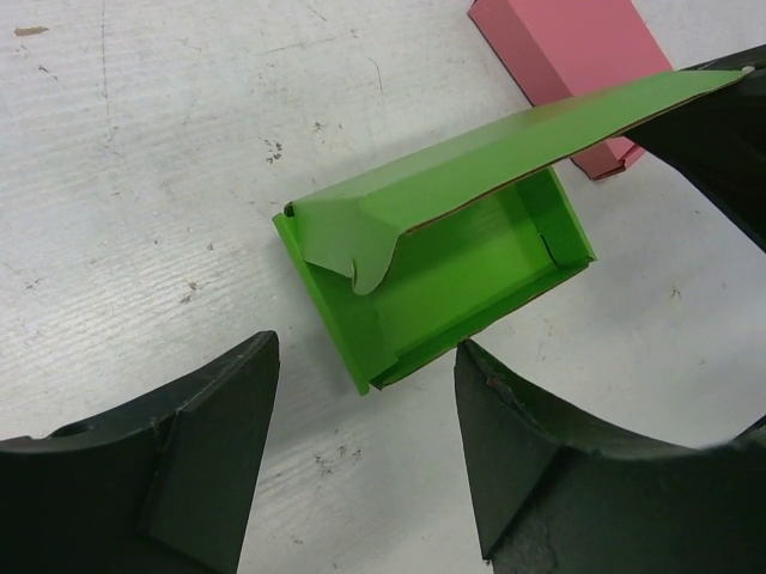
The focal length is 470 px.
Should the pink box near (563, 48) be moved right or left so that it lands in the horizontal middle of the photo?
left
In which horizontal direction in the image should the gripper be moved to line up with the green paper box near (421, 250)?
right
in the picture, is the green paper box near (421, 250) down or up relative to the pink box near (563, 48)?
down
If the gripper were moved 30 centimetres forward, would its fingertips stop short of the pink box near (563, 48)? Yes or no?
no
